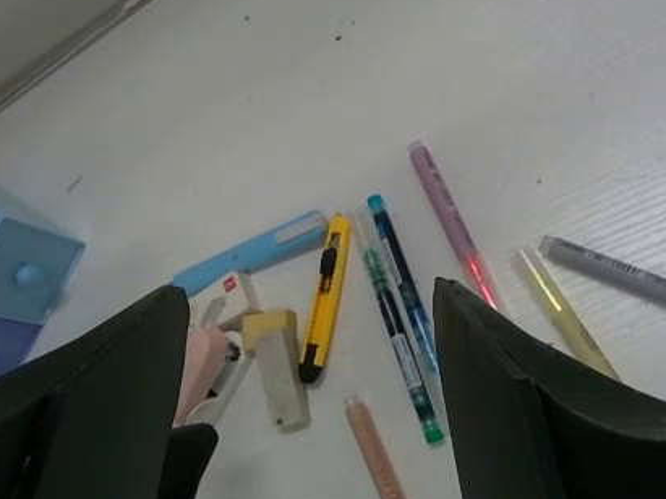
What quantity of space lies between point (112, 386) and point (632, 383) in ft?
0.874

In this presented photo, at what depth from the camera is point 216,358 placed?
1.262 feet

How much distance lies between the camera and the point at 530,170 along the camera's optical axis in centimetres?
35.0

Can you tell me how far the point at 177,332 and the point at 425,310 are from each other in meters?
0.233

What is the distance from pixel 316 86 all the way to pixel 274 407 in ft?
0.707

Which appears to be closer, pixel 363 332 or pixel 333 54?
pixel 363 332

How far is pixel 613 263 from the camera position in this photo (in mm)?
309

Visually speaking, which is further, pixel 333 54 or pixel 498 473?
pixel 333 54

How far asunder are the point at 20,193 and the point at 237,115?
24.4 centimetres

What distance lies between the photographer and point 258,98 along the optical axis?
46.5 cm

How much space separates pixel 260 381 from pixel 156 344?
0.924ft

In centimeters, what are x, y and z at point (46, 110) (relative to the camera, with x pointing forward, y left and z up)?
(59.7, 27.2, 13.2)

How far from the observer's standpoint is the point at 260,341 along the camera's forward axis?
0.379 m

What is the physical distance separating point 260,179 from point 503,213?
172mm

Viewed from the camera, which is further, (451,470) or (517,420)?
(451,470)

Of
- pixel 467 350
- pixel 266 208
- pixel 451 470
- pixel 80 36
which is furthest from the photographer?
pixel 80 36

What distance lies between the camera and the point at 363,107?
0.417 m

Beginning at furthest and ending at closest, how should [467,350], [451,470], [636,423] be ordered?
1. [451,470]
2. [467,350]
3. [636,423]

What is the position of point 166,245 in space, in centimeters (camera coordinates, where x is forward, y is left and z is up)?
(46.9, 12.2, 0.3)

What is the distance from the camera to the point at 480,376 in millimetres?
105

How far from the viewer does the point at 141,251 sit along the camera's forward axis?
47.9 centimetres

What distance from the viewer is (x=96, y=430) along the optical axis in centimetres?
9.5

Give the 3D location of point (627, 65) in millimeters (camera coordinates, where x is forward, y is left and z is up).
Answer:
(339, -159, 99)
